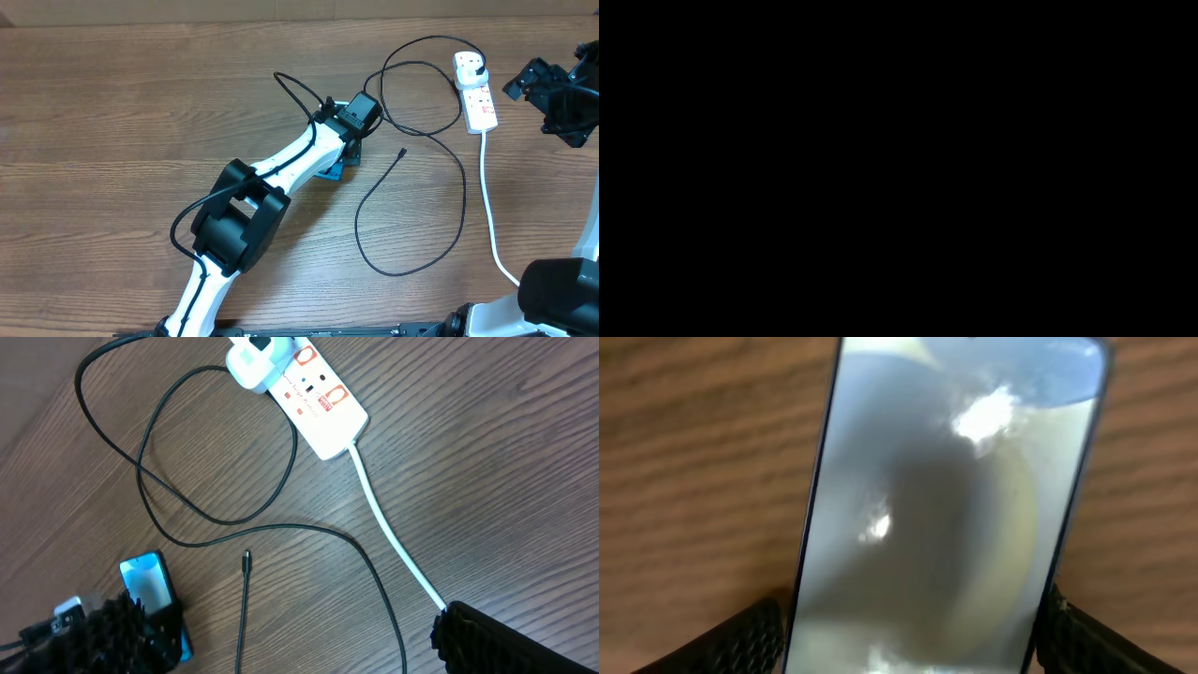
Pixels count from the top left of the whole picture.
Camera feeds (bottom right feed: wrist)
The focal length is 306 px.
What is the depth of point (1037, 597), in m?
0.091
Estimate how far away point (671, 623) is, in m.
0.109
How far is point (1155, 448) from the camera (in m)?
0.090
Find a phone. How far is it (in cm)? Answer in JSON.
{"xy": [936, 505], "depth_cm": 9.0}
